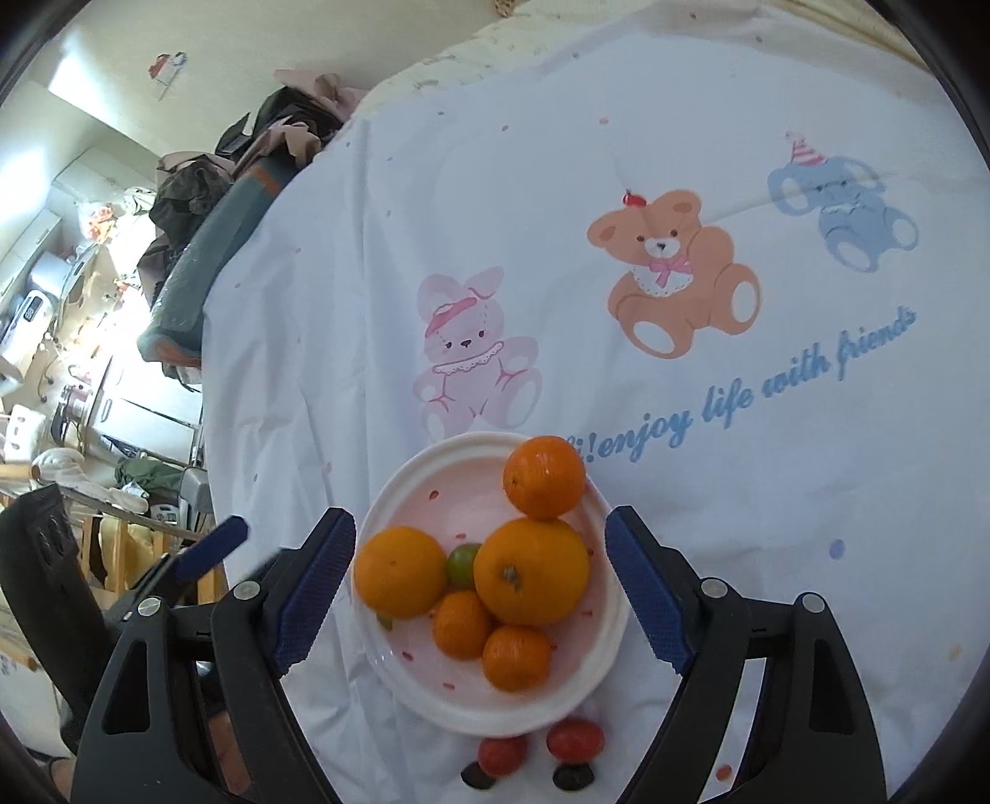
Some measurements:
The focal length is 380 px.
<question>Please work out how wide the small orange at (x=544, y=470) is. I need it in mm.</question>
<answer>42 millimeters</answer>
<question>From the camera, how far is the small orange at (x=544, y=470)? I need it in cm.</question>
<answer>18.2 centimeters</answer>
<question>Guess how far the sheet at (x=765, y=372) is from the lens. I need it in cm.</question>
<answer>17.0 centimeters</answer>
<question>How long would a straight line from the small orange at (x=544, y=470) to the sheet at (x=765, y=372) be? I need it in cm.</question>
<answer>13.9 centimeters</answer>
